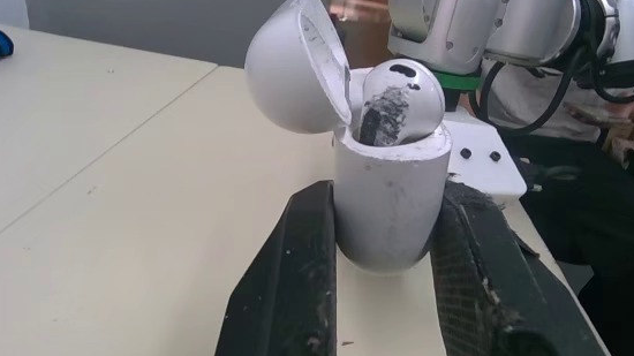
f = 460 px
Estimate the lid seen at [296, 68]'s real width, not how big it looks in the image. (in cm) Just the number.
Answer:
1.9
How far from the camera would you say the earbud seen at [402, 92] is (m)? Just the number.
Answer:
0.078
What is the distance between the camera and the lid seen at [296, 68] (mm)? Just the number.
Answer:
73
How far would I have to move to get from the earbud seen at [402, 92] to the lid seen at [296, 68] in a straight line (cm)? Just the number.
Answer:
1.8
